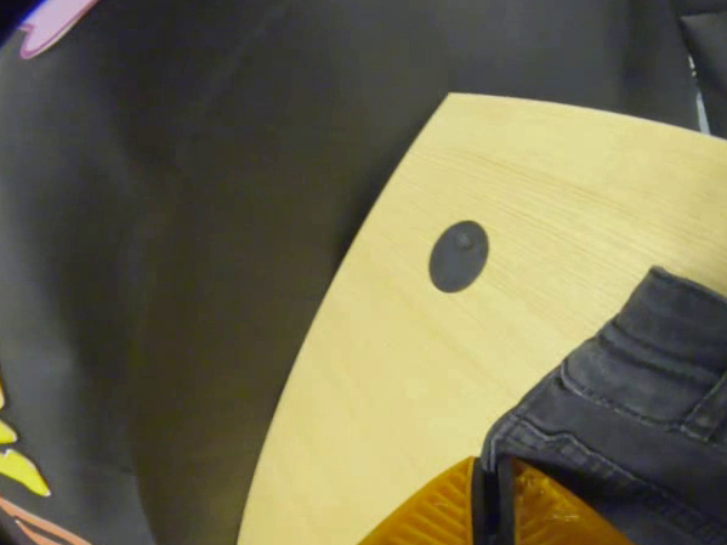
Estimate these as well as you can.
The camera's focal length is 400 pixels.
From where the camera stands, is the table @ [584, 181] or pixel [213, 484] closer?
=> The table @ [584, 181] is the nearer one.
